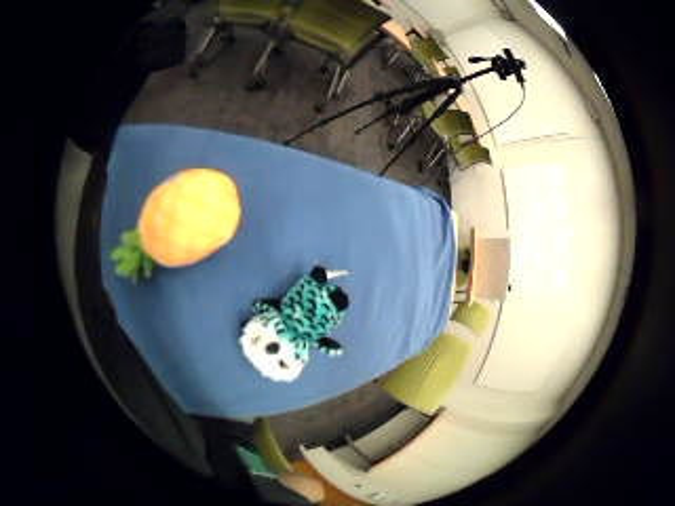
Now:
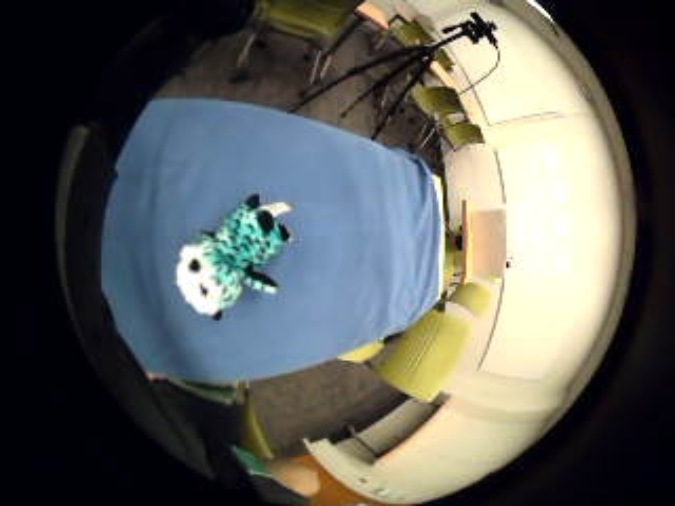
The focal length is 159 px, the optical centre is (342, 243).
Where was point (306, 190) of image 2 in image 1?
[355, 248]
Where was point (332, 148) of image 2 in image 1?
[377, 201]
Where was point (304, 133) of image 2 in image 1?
[354, 187]
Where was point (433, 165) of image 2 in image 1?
[438, 182]
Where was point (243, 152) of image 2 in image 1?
[298, 211]
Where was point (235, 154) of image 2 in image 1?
[289, 213]
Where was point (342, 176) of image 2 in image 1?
[384, 229]
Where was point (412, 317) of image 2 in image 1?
[424, 345]
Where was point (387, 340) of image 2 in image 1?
hidden
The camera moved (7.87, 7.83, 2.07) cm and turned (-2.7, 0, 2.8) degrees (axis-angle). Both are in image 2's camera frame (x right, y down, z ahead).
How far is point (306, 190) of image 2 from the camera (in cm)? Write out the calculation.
Match in image 1: (355, 248)
Lens distortion: small
With the camera's turn undone = (355, 248) rotated by (2.7, 0, -2.8) degrees = (355, 240)
Parallax in y = 240 - 190 = 50 px
Pixels from centre = 240 - 243 = -3 px
Depth = (focal length * move down - pixels from centre * move ahead) / parallax = (159 * 7.83 - (-3) * 2.07) / 50 = (1244.97 - (-6.21)) / 50 = 1251.18 / 50 = 25.0 cm
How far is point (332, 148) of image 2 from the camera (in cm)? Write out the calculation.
Match in image 1: (377, 201)
Lens distortion: too large to triangulate
Depth by eye ≈ 26.2 cm
